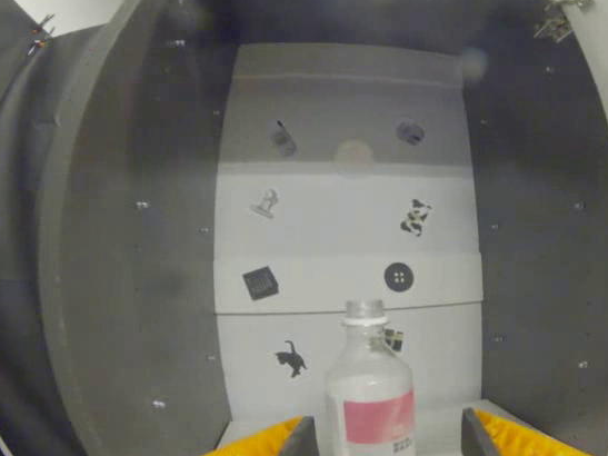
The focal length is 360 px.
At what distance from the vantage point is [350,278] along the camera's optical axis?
45.5 centimetres

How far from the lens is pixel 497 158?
402mm

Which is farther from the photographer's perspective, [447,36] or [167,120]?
[447,36]

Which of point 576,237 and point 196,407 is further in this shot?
point 196,407

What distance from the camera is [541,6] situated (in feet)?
0.823

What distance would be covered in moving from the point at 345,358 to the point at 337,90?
17.63 inches

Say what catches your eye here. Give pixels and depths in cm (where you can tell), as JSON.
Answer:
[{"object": "clear bottle", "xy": [370, 429]}, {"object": "open grey cabinet", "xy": [136, 257], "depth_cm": 24.6}]

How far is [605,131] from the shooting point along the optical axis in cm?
20.1

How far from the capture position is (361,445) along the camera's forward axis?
0.630 feet

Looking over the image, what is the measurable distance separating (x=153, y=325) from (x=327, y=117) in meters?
0.394

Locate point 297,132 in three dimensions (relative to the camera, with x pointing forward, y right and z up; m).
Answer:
(0.499, -0.014, 0.155)

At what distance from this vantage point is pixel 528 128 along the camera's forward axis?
1.064 ft

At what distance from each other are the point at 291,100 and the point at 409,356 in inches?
17.77

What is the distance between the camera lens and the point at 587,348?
0.715 feet

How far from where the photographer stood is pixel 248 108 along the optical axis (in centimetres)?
50.8

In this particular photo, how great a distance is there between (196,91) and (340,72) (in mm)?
261

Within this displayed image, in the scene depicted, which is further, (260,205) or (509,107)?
(260,205)

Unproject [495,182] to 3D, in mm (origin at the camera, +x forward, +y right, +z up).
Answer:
(408, 244, 69)
